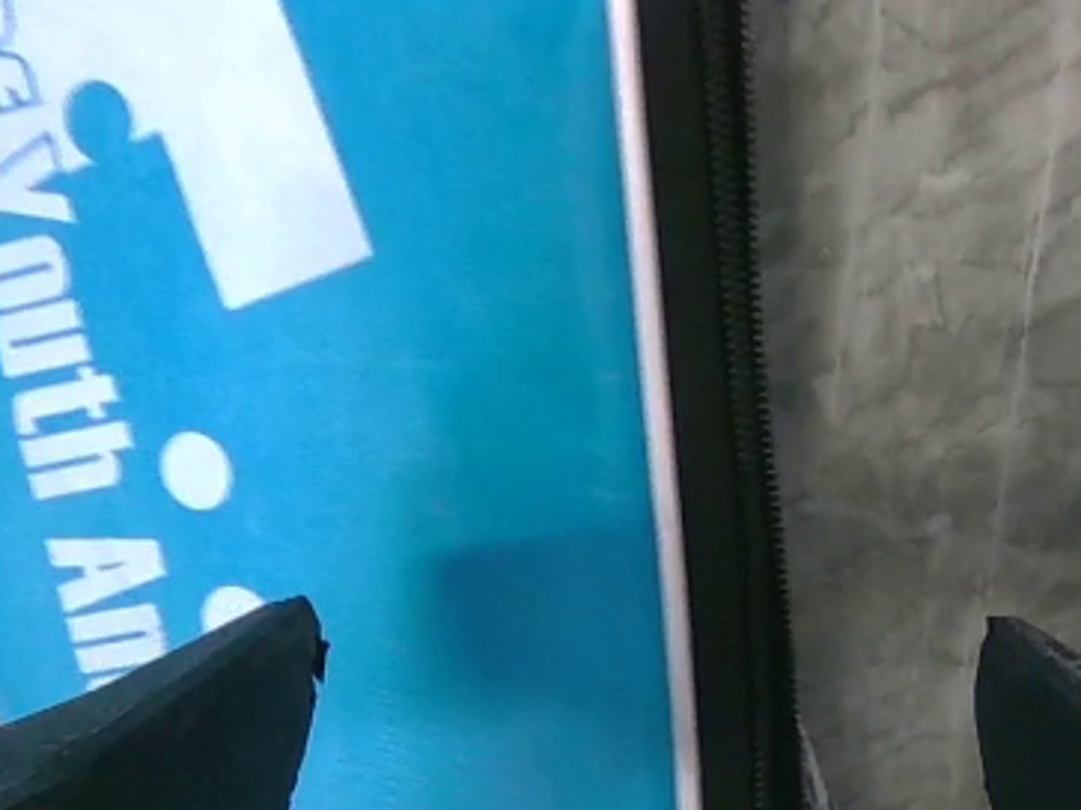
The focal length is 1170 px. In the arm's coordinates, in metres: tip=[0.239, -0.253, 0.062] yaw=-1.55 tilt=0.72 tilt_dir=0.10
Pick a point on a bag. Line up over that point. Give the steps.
Bag: at (248, 153)
Spot straight below the gripper: (654, 609)
Error right in the picture ≈ -0.059 m
Error up in the picture ≈ 0.062 m
Picture right, in the arm's axes = (cos(yaw), sin(yaw)) = (cos(-1.55), sin(-1.55)) = (0.021, -1.000)
Picture up, in the arm's axes = (-sin(yaw), cos(yaw)) = (1.000, 0.021)
Move = error right × picture right + error up × picture up = -0.059 × (0.021, -1.000) + 0.062 × (1.000, 0.021) = (0.061, 0.060) m
Target = tip + move = (0.239, -0.253) + (0.061, 0.060) = (0.300, -0.193) m
Length of the move = √(0.061² + 0.060²) = 0.086 m
Lined up already (within 0.02 m)? 0.086 ≥ 0.02, so no
